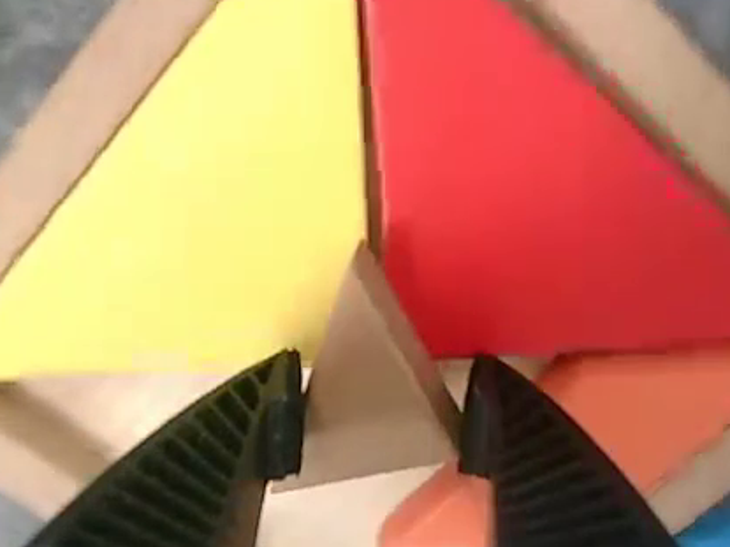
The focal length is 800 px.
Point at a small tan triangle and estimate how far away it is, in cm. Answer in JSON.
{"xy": [382, 414], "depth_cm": 11.0}
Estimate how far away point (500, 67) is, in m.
0.109
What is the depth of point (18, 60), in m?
0.116
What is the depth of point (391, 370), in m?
0.108
